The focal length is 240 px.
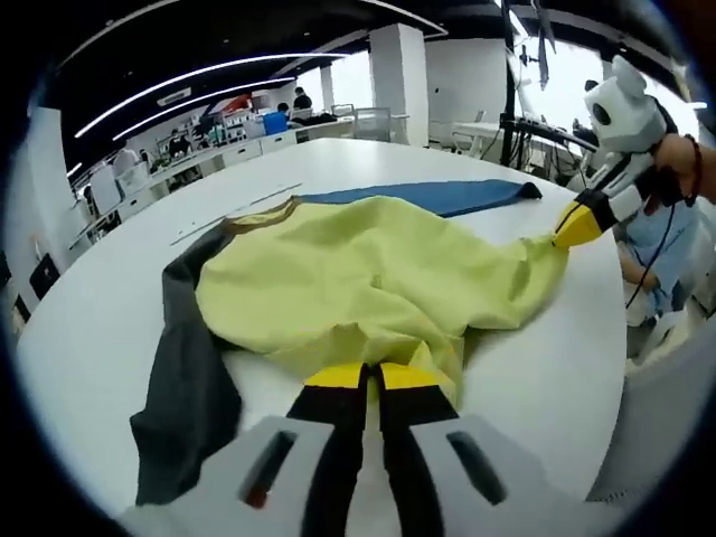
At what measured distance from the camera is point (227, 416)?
111 mm

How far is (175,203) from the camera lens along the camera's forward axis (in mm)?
521

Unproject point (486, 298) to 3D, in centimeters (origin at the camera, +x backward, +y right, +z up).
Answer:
(-15.0, 8.3, -2.3)

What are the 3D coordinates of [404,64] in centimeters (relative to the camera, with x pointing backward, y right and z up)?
(-288.0, 60.8, 337.4)

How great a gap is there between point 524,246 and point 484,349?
0.093 metres

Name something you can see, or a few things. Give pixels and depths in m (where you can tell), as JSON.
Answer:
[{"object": "blue sleeve", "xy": [449, 197], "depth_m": 0.337}, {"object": "dark sleeve", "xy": [184, 369], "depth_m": 0.122}, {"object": "white bench", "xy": [102, 313]}, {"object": "garment", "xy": [369, 280]}]

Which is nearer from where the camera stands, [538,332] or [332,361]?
[332,361]

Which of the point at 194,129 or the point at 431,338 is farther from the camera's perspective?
the point at 194,129

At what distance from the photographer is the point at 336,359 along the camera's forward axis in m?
0.121

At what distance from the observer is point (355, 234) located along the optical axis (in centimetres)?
22.6

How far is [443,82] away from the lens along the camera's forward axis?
347.1 centimetres

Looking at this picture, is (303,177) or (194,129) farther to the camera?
(194,129)

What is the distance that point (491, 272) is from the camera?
0.534ft

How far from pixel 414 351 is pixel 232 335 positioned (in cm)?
13.1

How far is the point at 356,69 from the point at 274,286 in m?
5.662

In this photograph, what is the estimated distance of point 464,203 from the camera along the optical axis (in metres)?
0.320

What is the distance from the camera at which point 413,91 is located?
3.283m

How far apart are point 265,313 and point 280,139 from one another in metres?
2.443
